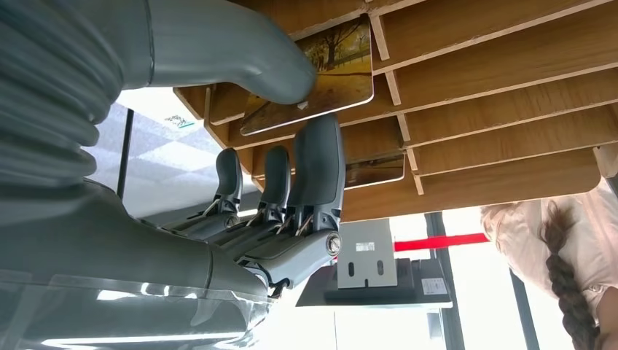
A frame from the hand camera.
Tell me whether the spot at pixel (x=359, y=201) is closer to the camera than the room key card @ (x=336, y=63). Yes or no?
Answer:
no
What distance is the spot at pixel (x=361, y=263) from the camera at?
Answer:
roughly 109.1 centimeters
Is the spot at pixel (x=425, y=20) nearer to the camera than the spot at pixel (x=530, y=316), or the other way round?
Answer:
the spot at pixel (x=425, y=20)
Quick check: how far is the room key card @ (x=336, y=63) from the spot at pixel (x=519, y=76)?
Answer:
roughly 8.1 centimeters
